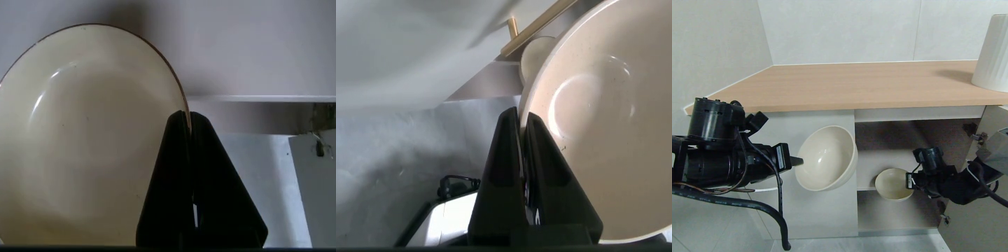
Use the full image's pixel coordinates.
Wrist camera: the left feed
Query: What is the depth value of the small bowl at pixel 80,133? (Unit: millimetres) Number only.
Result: 159
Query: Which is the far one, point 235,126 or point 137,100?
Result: point 235,126
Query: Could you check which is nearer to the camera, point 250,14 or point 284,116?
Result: point 250,14
